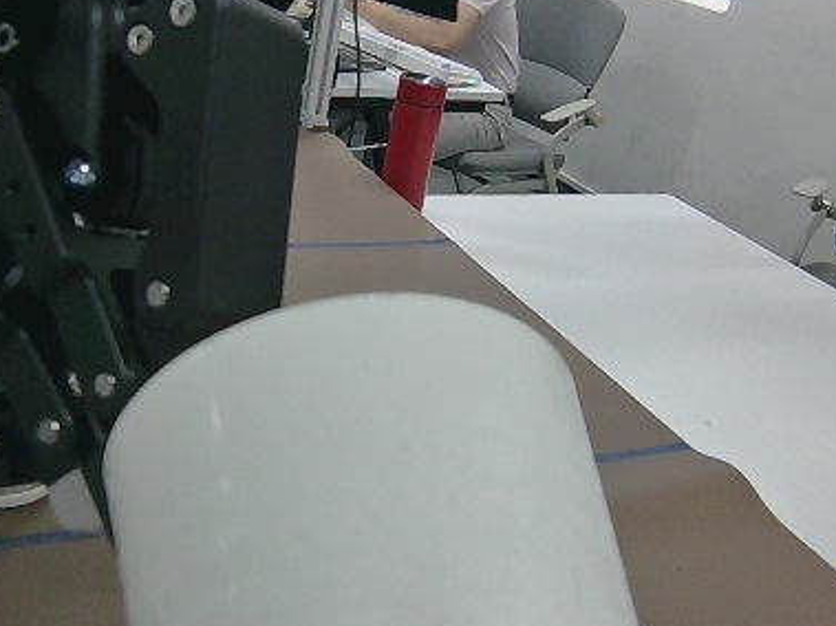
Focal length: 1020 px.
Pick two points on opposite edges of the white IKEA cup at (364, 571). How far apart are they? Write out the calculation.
True size ~ 6.8 cm
Edge pixels: (126, 611), (609, 531)
Size in pixels = sqrt((609 - 126)**2 + (611 - 531)**2) = 490 px
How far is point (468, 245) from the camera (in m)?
1.43
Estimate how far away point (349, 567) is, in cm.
12.5
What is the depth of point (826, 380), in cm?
121.9
